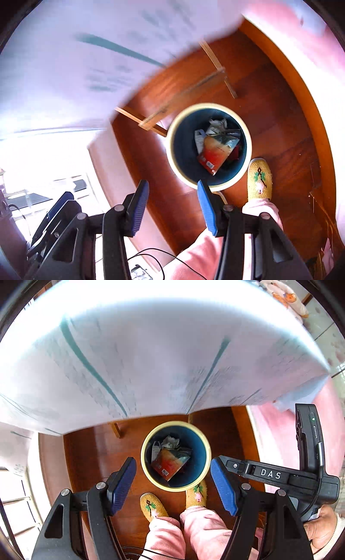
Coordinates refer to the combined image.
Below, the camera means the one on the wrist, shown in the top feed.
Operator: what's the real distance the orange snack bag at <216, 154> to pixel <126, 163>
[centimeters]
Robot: 56.5cm
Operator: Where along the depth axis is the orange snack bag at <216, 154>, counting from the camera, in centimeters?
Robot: 44.4cm
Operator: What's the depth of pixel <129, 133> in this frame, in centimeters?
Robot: 85.2cm
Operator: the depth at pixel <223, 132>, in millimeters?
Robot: 460mm
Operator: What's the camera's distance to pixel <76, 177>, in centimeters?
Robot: 56.2cm
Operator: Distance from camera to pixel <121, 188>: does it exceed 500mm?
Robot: Yes
